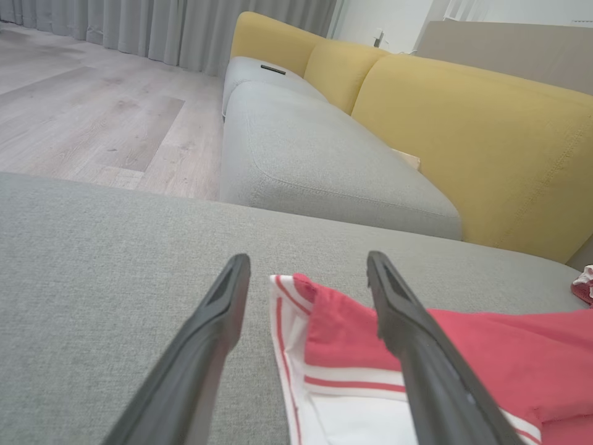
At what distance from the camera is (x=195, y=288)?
0.743ft

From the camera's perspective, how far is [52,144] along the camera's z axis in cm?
110.9

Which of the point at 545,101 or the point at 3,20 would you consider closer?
the point at 545,101

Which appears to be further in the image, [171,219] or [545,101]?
[545,101]

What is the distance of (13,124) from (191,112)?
945 mm

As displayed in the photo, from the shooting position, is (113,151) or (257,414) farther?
(113,151)

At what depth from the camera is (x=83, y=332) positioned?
6.89 inches

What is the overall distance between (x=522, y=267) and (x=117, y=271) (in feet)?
1.798

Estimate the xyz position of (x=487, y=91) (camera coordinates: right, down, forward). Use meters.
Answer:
(0.526, -0.363, 0.816)

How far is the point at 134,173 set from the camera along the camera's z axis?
1096mm

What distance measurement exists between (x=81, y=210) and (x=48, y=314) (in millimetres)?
131

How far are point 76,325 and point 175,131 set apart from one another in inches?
61.46

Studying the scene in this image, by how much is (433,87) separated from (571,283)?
31.82 inches

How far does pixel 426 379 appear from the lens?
0.062m

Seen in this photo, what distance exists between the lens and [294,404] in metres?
0.168

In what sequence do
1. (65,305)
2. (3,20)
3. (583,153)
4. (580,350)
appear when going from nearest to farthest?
(65,305)
(580,350)
(583,153)
(3,20)

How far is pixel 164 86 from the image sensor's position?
230.3 centimetres

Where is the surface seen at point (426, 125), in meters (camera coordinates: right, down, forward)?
(0.435, -0.324, 1.006)

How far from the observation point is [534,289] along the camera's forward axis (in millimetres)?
388

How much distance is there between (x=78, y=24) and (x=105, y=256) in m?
3.769

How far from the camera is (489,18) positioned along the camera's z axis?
155.1 centimetres

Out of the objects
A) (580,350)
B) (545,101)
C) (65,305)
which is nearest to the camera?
(65,305)

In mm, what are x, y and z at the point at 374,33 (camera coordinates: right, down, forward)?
(564, -1382, 2213)
